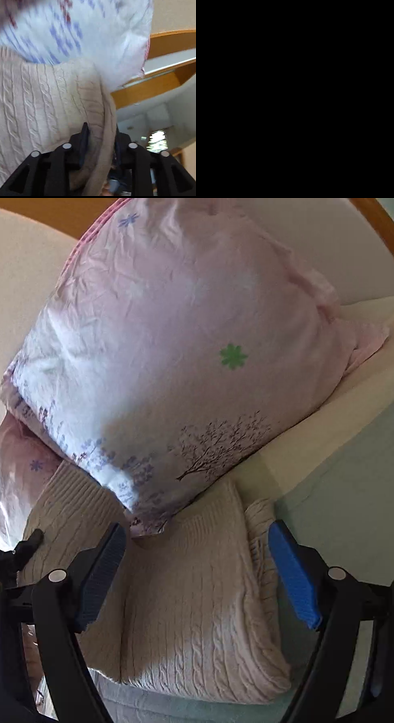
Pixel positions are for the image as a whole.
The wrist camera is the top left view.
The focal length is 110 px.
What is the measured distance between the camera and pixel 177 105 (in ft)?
8.529

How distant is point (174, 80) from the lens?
1.423 meters

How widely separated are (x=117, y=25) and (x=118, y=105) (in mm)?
1496

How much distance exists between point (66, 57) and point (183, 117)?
3.424 metres

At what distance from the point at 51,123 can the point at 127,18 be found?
217 millimetres

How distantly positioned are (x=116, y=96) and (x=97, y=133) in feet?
5.072

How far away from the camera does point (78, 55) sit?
0.537 feet

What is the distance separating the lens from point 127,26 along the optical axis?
16.7cm

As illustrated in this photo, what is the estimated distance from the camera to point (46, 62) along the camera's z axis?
155 millimetres

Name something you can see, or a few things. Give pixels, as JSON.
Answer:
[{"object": "cream cable-knit sweater", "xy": [31, 107]}]

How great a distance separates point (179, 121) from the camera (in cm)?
257.1

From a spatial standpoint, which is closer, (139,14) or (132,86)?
(139,14)

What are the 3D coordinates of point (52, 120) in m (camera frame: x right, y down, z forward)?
(-0.063, 0.030, 0.135)

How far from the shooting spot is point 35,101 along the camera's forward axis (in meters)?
0.140

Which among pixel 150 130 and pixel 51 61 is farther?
pixel 150 130

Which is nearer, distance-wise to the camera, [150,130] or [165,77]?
[165,77]

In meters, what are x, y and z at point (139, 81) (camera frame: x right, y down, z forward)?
(0.639, -0.267, 1.565)

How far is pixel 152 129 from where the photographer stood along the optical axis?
358.7cm
